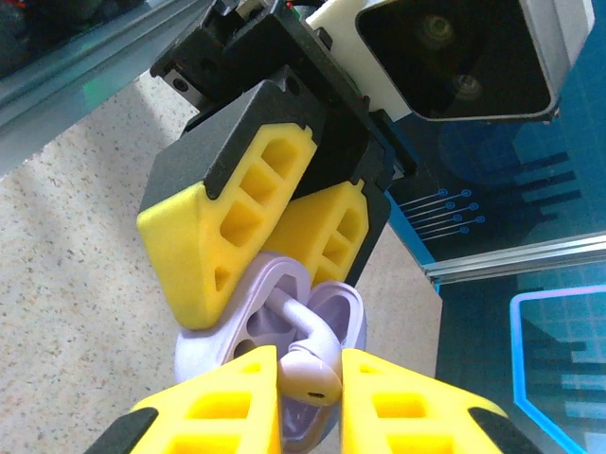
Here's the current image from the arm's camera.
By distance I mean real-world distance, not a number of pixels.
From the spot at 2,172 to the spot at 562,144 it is 0.721 m.
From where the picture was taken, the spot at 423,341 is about 0.719 m away.
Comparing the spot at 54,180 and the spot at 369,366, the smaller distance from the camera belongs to the spot at 369,366.
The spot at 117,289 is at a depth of 0.310 m.
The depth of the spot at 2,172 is 0.269 m.
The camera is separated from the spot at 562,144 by 0.591 m.
